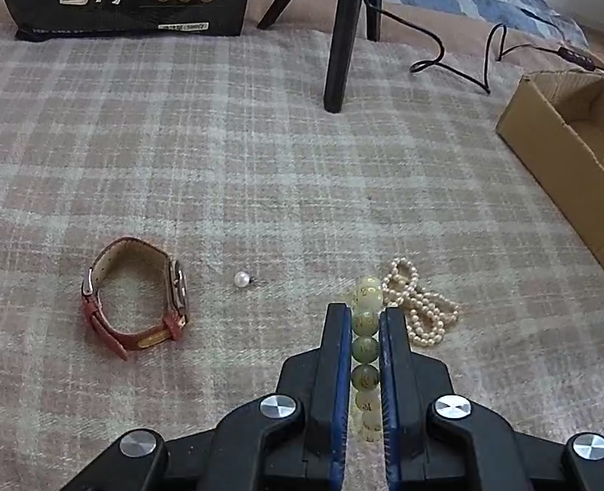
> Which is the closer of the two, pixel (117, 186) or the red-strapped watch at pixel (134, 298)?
the red-strapped watch at pixel (134, 298)
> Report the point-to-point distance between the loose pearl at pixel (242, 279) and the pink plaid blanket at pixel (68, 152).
about 0.15 m
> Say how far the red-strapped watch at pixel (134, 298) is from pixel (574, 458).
about 0.22 m
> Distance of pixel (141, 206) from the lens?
about 0.26 m
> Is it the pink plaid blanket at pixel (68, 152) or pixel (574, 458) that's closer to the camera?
pixel (574, 458)
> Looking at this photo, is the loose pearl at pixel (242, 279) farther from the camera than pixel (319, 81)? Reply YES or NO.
NO
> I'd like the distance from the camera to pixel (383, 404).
about 0.09 m
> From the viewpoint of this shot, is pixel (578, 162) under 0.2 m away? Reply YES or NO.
NO
